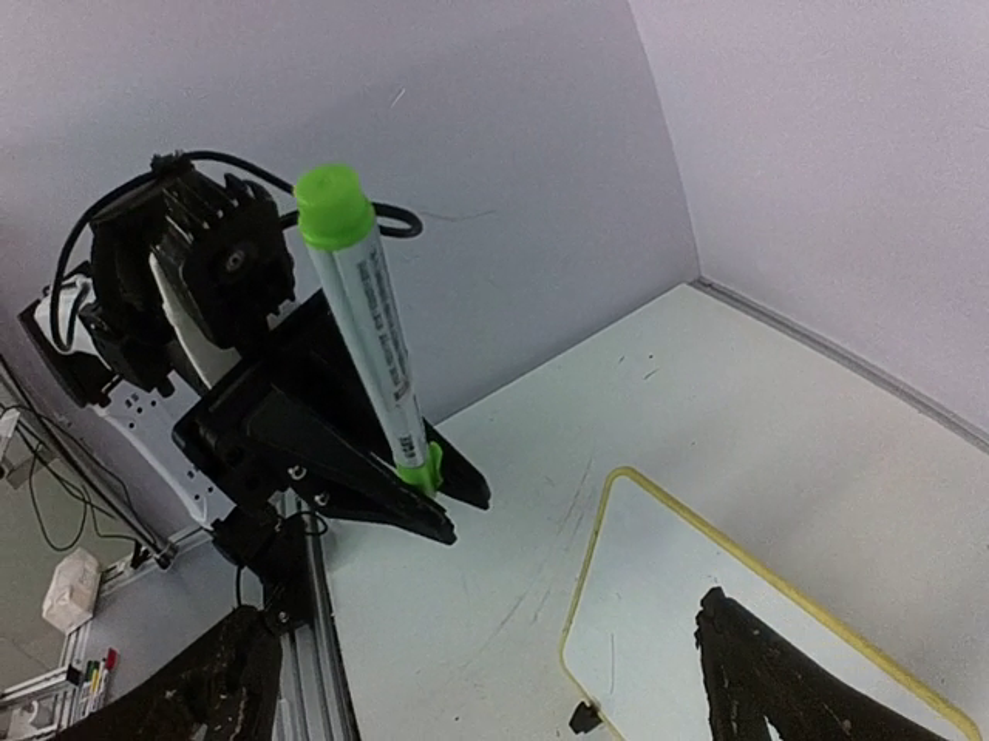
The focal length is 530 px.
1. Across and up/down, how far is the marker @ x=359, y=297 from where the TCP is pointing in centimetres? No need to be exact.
Left by 2 cm, then up by 6 cm
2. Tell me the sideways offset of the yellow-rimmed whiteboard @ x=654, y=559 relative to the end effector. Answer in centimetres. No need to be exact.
Right by 11 cm
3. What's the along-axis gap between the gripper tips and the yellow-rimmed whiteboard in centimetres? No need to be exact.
17 cm
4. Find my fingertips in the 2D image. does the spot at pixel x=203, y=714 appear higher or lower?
Lower
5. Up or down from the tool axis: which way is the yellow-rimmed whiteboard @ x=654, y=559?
Down
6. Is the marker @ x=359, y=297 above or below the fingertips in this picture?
Above
